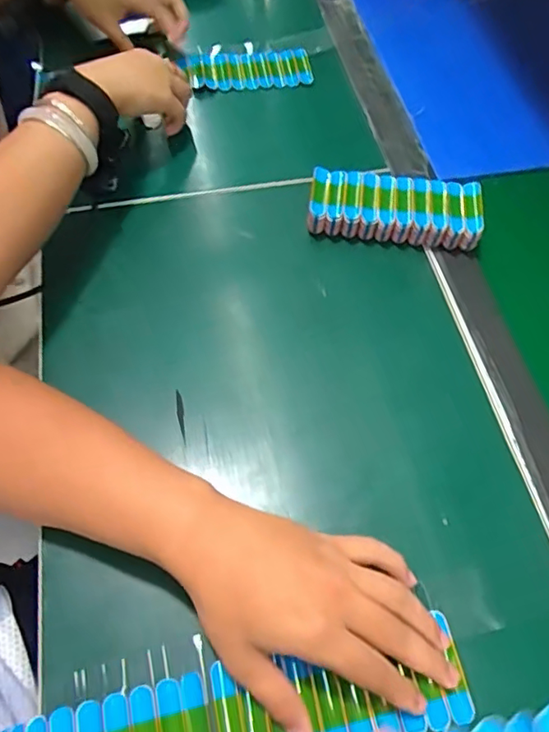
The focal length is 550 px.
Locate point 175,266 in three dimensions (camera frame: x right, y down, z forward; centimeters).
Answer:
(-9.0, -9.0, 50.3)

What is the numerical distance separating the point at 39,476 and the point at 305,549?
17.3 centimetres

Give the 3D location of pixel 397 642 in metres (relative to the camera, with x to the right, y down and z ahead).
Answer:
(0.073, 0.164, 0.326)

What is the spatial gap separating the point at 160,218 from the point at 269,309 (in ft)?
0.489

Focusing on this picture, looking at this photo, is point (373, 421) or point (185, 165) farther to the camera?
point (185, 165)

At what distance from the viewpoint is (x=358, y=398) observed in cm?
43.2

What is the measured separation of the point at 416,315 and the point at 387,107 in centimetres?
28.6

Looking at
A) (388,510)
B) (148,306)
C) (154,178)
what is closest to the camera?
(388,510)

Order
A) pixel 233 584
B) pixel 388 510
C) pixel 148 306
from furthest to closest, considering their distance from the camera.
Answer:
1. pixel 148 306
2. pixel 388 510
3. pixel 233 584

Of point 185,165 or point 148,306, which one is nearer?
point 148,306

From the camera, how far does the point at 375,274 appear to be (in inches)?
19.43

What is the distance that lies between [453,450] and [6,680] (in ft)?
1.247

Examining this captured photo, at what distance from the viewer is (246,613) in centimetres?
31.6

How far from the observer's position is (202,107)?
61.4cm

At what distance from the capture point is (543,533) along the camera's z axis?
38.7 centimetres

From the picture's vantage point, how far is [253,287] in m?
0.488

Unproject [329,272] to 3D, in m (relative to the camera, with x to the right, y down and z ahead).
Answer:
(0.050, -0.085, 0.500)

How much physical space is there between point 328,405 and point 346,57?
443 mm

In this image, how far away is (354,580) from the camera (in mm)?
329

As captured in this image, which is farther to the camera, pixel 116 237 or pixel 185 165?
pixel 185 165

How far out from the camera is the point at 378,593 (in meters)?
0.330

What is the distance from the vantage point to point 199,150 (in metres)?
0.602

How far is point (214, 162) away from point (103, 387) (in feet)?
0.933
